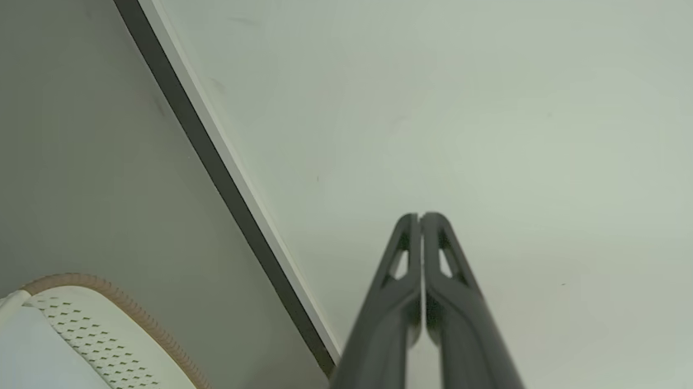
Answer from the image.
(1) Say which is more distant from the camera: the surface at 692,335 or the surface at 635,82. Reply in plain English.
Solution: The surface at 692,335 sits farther back.
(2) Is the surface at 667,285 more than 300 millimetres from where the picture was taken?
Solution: yes
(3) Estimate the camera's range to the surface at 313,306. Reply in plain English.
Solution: Estimated at 914 millimetres.
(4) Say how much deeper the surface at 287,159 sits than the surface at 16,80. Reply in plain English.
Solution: Roughly 219 millimetres farther from the camera.
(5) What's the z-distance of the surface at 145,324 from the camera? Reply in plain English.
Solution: Close to 452 millimetres.
